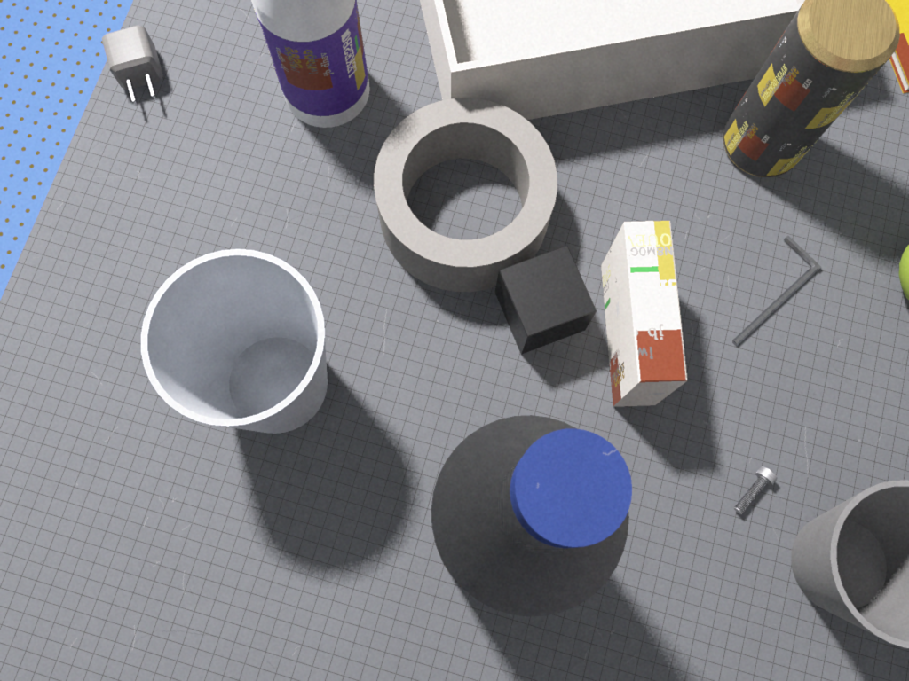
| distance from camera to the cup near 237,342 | 52.1 centimeters |
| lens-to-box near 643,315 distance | 47.1 centimeters |
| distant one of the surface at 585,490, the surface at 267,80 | the surface at 267,80 |
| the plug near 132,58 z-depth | 55.7 centimeters |
